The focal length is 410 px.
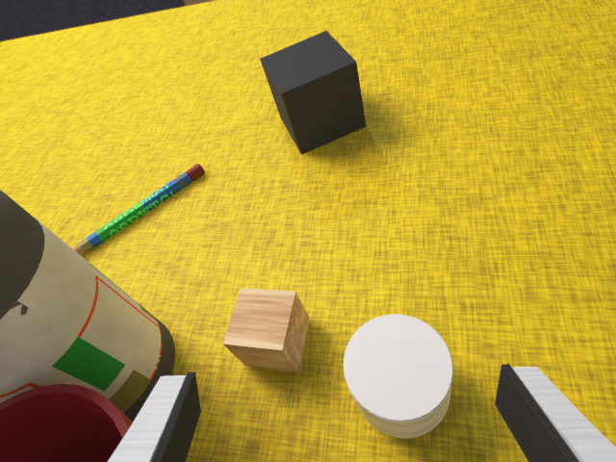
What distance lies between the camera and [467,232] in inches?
9.24

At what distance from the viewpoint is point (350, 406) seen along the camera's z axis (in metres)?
0.19

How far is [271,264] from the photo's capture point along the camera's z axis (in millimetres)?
254

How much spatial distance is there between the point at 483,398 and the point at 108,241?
10.45 inches

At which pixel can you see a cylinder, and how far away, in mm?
(399, 374), 164 mm

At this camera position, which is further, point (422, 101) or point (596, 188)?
point (422, 101)

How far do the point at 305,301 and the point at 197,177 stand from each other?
0.14 metres

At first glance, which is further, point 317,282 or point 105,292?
point 317,282

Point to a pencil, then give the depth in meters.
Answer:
(139,210), 0.303 meters

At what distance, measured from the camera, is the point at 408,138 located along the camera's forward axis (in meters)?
0.29

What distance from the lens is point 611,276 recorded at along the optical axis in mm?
201

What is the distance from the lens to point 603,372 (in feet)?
0.58

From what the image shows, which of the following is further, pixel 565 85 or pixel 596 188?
pixel 565 85

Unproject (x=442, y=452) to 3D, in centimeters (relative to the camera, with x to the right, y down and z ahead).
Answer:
(5.7, 9.5, 17.3)

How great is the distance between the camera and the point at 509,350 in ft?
0.63

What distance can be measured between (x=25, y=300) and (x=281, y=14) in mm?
423

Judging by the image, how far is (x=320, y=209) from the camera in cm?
27.2

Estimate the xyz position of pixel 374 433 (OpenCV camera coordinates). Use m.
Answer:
(0.030, 0.092, 0.183)

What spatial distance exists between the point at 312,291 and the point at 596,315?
5.54 inches

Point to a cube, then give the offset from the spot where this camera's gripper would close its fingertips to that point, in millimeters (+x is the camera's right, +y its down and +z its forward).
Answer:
[268,329], offset (-30, 3, 79)
